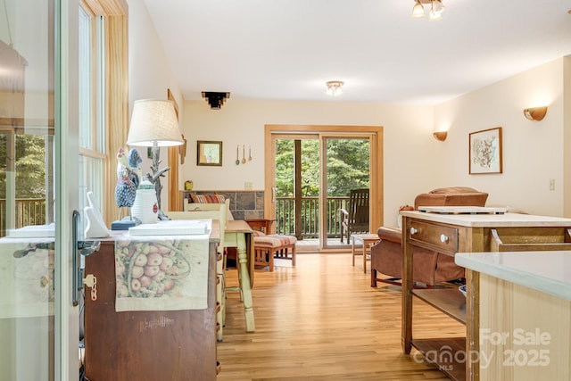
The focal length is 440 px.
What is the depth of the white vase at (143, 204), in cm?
202.5
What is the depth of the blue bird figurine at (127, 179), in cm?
194.6
